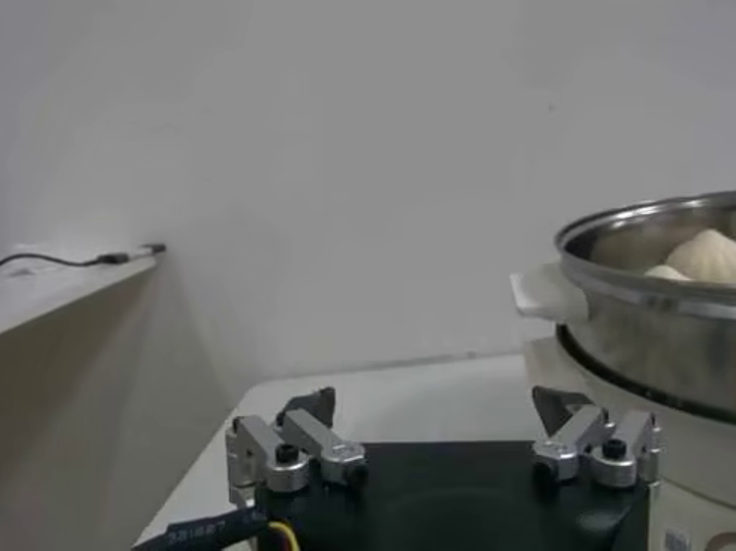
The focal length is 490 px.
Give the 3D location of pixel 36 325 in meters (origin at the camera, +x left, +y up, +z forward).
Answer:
(0.492, -0.075, 0.772)

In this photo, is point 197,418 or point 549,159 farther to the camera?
point 197,418

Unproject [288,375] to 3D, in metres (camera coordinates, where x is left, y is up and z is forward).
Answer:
(0.116, -0.147, 0.740)

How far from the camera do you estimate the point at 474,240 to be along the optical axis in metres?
0.65

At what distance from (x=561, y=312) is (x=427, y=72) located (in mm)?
410

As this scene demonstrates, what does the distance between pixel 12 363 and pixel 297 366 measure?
446 millimetres

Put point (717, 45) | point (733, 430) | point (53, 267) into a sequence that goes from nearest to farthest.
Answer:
point (733, 430) → point (717, 45) → point (53, 267)

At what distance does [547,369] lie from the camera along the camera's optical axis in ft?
1.13

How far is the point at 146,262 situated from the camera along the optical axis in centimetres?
68.3

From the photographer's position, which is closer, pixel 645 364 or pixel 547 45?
pixel 645 364

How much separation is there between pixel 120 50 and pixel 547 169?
56.8 centimetres

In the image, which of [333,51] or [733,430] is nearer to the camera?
[733,430]

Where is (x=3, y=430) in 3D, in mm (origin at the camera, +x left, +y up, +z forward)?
(581, -249, 831)

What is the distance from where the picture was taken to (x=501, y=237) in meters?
0.65

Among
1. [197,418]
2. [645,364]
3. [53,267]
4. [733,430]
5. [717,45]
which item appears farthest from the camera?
[197,418]

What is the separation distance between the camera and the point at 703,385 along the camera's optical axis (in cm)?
23.5

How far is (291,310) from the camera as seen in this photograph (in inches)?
28.11

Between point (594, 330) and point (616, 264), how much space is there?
14.9 centimetres

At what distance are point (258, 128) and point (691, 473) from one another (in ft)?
1.95

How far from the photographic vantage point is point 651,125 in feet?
1.91

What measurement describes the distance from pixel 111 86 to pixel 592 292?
2.152 ft

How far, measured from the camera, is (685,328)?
23.5 cm

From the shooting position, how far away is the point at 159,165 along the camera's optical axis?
687 mm
